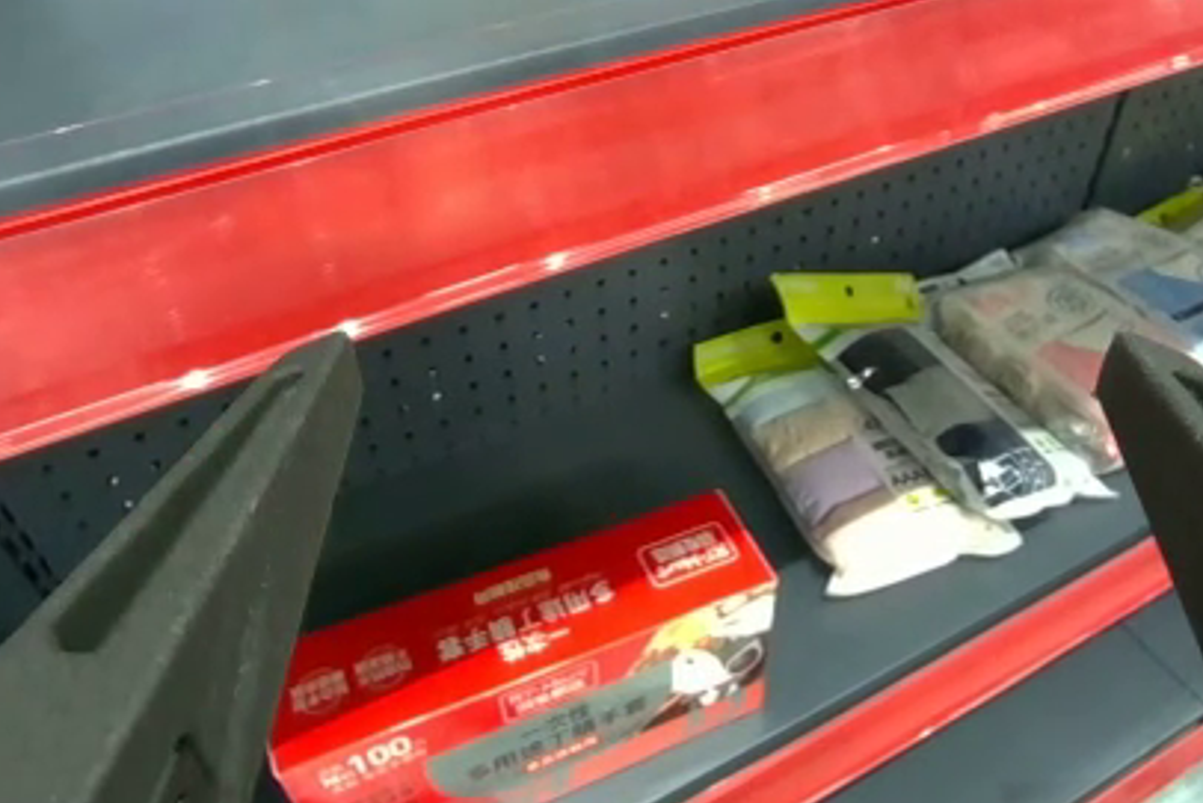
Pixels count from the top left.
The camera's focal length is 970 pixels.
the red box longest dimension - 242 mm
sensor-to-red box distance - 444 mm
